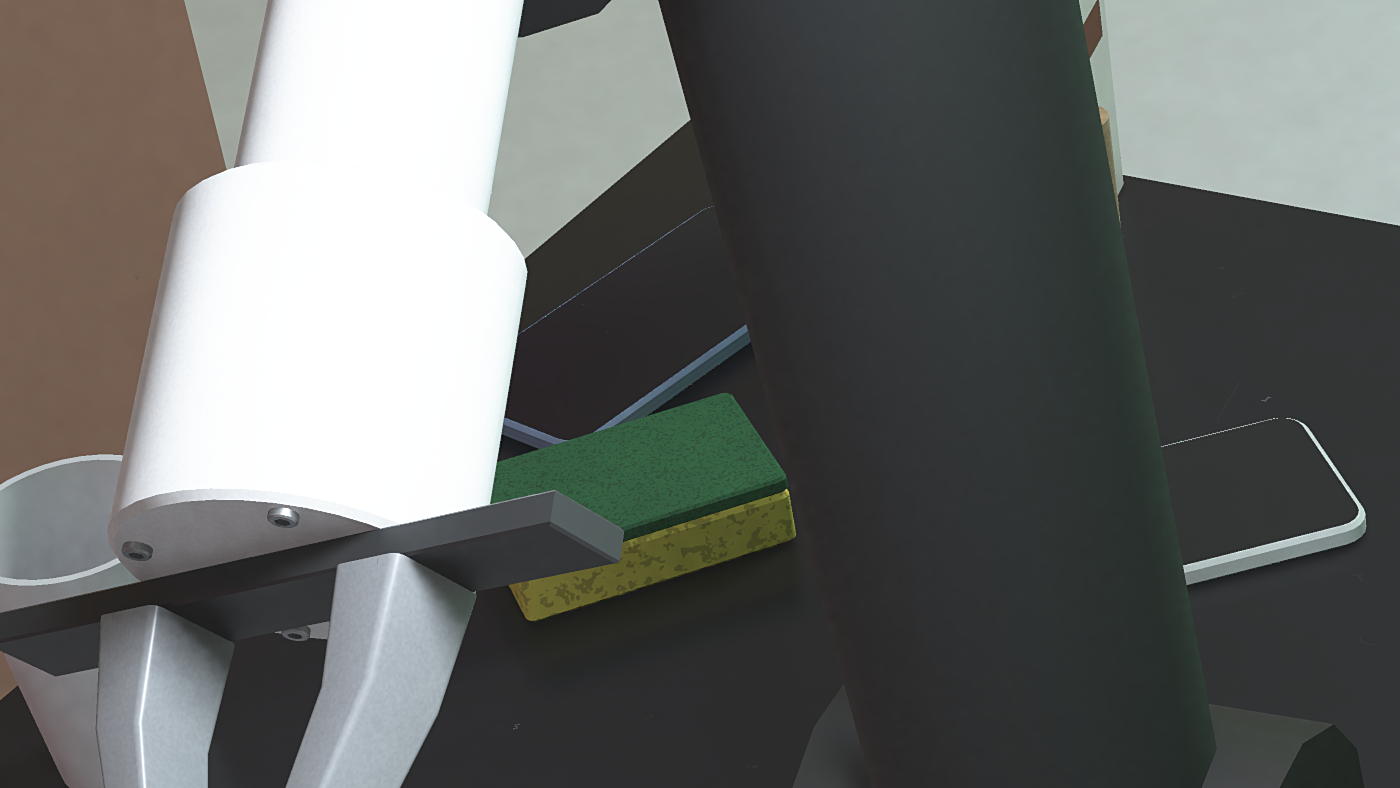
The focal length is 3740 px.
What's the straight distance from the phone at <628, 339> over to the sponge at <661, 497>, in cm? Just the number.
14
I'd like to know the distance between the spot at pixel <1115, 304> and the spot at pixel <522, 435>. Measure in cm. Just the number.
60
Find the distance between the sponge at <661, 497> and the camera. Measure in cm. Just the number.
127
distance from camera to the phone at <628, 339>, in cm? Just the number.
140
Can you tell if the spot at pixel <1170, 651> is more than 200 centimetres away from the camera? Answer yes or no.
no
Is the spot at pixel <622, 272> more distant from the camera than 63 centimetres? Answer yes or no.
yes
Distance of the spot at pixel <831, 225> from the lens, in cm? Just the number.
74
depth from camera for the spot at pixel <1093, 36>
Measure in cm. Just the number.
141
